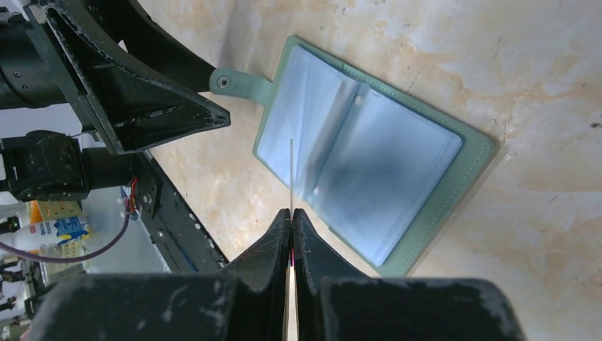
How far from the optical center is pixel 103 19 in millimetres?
228

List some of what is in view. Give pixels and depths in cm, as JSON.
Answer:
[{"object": "open card holder", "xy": [383, 163], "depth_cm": 18.7}]

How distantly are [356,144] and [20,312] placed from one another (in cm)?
310.4

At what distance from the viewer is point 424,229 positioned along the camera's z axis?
6.95 inches

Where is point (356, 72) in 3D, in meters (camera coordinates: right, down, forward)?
(0.035, -0.063, 0.195)

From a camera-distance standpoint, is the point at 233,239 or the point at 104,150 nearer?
the point at 233,239

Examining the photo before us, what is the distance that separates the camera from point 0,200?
0.360 meters

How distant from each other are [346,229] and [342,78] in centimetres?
10.1

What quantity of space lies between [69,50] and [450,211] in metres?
0.233

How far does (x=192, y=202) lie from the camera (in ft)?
1.242

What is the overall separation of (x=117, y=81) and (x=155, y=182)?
0.826 feet

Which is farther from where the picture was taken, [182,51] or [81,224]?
[81,224]

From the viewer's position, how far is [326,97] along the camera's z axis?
20.4cm

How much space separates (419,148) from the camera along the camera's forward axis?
0.169 m

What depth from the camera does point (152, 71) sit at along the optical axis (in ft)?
0.661

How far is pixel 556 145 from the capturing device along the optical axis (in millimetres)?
132

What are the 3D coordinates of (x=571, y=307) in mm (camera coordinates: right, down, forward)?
(121, 60, 136)

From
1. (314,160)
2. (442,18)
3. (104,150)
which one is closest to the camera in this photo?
(442,18)
